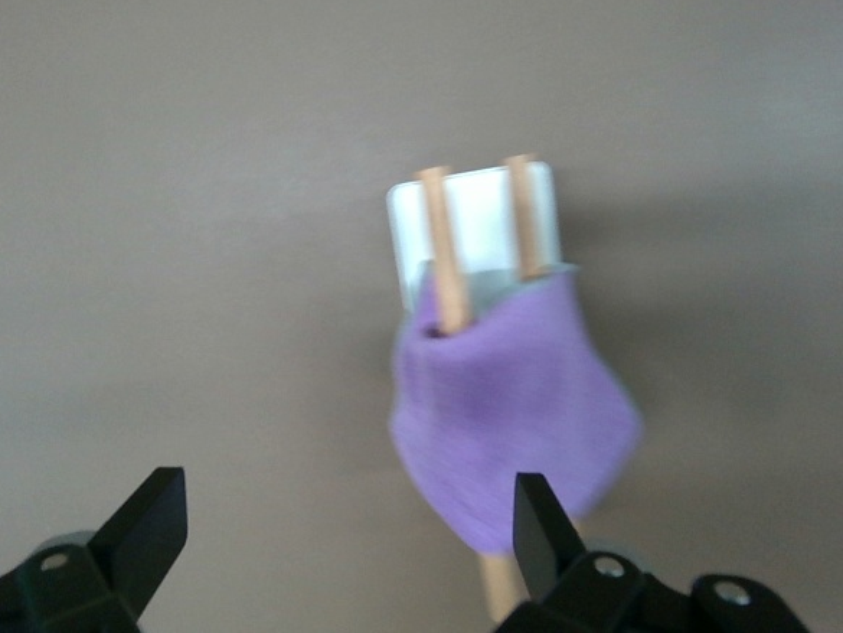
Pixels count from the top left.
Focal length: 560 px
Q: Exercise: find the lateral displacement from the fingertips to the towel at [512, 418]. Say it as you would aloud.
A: right: seventy-three millimetres
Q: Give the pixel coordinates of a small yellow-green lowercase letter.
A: no small yellow-green lowercase letter visible
